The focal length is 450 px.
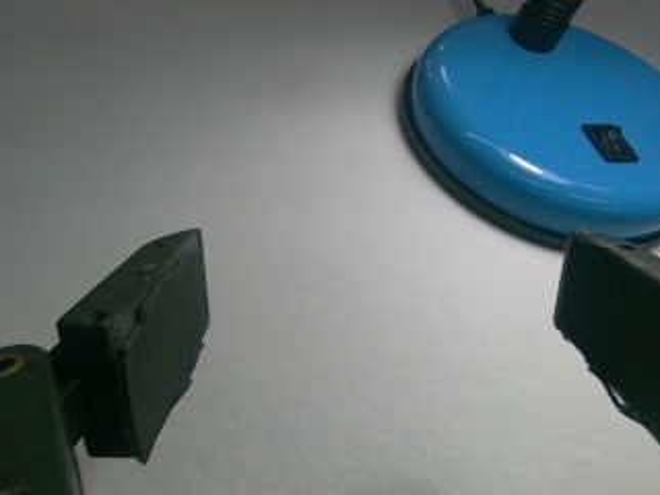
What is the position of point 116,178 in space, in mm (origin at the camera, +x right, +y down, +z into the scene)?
(-79, -26, 166)

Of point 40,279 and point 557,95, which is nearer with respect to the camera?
point 40,279

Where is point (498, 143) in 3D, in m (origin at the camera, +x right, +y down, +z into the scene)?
(0.066, -0.041, 0.174)

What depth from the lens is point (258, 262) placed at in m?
0.15

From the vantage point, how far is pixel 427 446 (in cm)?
12.6

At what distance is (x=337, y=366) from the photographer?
13.6 centimetres

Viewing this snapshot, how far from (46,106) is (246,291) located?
0.12 meters

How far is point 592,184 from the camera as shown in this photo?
0.551 feet

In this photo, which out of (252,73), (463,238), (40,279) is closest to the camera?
(40,279)

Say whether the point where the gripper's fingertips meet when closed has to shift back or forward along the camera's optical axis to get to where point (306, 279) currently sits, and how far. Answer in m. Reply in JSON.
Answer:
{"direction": "forward", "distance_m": 0.041}

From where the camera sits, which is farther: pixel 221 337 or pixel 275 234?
pixel 275 234

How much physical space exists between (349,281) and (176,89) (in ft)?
0.40

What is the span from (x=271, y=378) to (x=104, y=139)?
117 millimetres

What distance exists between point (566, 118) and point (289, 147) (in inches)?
4.61

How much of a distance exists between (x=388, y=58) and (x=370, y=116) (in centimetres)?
5.1

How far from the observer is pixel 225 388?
12.8 cm

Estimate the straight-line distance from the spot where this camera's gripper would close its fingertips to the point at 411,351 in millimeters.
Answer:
46

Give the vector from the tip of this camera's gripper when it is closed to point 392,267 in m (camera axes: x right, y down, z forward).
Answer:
(0.011, 0.005, 0.049)

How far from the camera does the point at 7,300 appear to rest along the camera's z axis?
0.13m

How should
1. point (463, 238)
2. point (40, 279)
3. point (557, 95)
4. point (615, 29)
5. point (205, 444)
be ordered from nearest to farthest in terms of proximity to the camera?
point (205, 444), point (40, 279), point (463, 238), point (557, 95), point (615, 29)

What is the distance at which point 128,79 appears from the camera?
20.0 cm

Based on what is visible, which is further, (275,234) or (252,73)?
(252,73)

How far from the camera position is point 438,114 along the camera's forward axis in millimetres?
186

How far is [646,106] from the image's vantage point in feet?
0.65

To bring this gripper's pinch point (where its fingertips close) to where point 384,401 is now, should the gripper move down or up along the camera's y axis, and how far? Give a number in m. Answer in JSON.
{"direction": "down", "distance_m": 0.044}

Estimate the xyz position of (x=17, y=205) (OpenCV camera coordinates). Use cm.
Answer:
(-10.7, -1.4, 15.4)

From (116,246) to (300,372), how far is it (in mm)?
74
